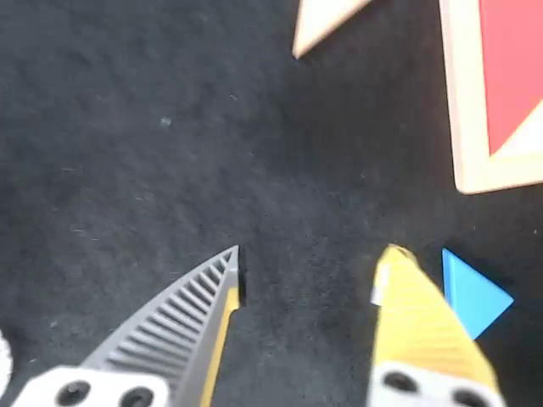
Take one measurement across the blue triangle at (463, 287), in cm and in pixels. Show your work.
Real size: about 3.1 cm
Opposite edges: (443, 266), (495, 321)
Size in pixels = sqrt((495 - 443)^2 + (321 - 266)^2) = 76 px
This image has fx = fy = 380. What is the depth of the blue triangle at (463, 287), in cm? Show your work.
Distance = focal length * real size / size in pixels = 380 * 3.1 / 76 = 15.5 cm
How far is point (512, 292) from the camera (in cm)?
16.4
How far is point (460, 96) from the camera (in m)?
0.141
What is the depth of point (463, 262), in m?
0.161
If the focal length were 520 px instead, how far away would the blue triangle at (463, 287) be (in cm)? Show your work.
Distance = focal length * real size / size in pixels = 520 * 3.1 / 76 = 21.2 cm
